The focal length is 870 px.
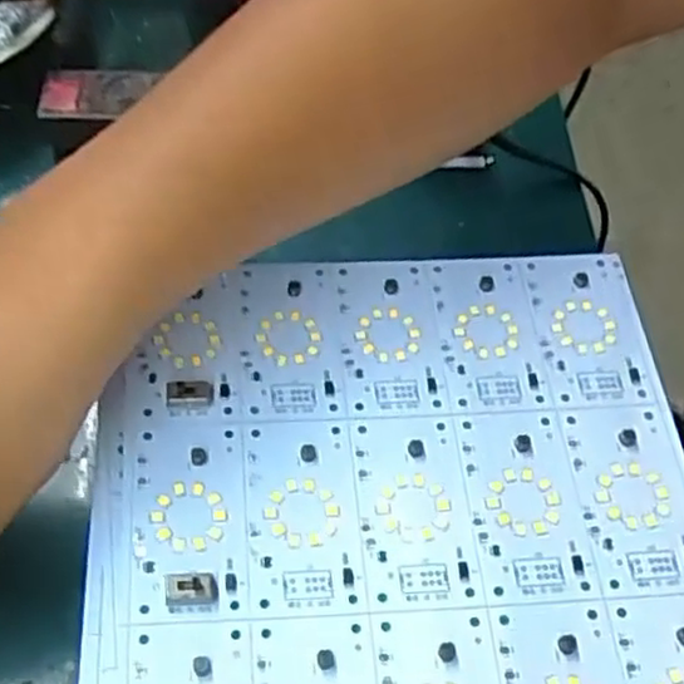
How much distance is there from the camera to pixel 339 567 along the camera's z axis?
23.6cm

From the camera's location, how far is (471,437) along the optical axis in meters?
0.263

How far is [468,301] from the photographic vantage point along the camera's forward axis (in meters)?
0.292

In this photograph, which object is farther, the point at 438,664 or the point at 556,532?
the point at 556,532

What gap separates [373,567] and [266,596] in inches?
1.20

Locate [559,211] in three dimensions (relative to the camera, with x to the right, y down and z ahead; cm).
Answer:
(10.1, -6.0, 41.9)

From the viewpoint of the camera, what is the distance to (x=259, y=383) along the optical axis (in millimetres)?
266

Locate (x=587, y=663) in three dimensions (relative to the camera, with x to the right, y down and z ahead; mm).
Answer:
(64, 84, 226)

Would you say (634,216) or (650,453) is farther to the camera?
(634,216)

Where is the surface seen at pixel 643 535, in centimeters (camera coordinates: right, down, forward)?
(8.5, 5.5, 24.8)

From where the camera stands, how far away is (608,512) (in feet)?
0.826

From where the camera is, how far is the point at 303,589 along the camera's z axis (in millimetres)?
232

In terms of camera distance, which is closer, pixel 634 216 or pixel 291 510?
pixel 291 510

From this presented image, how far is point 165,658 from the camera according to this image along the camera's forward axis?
0.217 metres

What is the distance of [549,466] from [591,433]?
0.018 m

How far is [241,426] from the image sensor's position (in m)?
0.258

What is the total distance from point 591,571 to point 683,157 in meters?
1.241

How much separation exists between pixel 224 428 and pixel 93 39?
285mm

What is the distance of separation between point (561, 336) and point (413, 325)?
0.156ft

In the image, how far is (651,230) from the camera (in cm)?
142.5

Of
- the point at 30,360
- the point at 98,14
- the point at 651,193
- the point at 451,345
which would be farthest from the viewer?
the point at 651,193

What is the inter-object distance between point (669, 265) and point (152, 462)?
53.41 inches

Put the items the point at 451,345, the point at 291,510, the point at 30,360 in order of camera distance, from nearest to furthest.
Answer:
the point at 30,360
the point at 291,510
the point at 451,345
